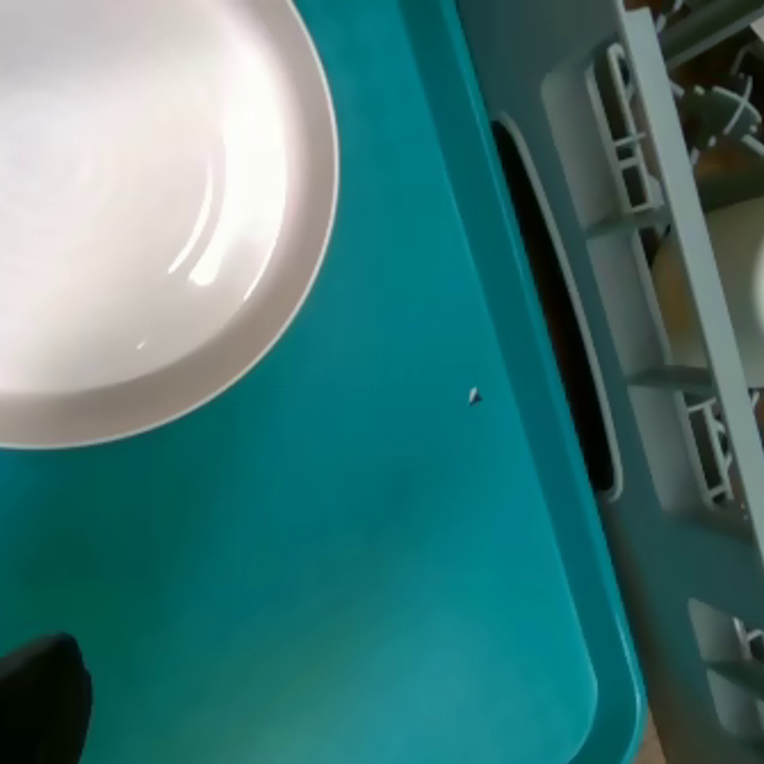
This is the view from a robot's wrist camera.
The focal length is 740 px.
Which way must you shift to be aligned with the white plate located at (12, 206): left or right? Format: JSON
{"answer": "left"}
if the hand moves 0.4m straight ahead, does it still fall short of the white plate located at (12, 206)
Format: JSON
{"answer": false}
